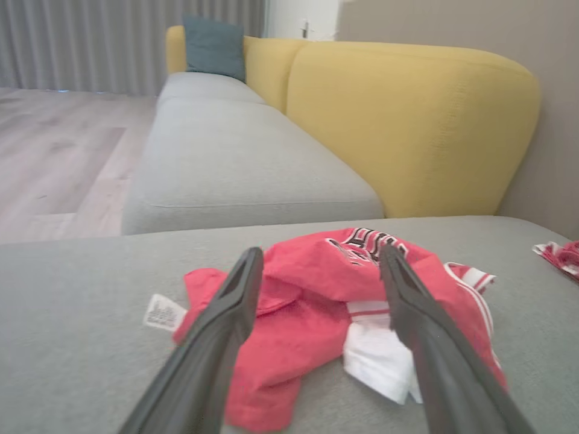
depth of the yellow backrest near (417,126)
Roughly is fine. Reply in plain English.
Answer: From where the picture was taken, the yellow backrest near (417,126) is about 64 cm away.
What depth would a depth sensor at the camera report for the spot at (259,31)? Roughly is fine. Reply in plain English.
Answer: The spot at (259,31) lies at roughly 328 cm from the camera.
Which is at less depth: the spot at (244,181) or the spot at (116,109)? Reply in plain English.
Answer: Comparing how far the spot at (244,181) and the spot at (116,109) are from the camera, the nearer is the spot at (244,181).
The spot at (498,271) or the spot at (490,207), which one's closer? Reply in plain English.
Answer: Comparing the spot at (490,207) with the spot at (498,271), the nearer to the camera is the spot at (498,271).
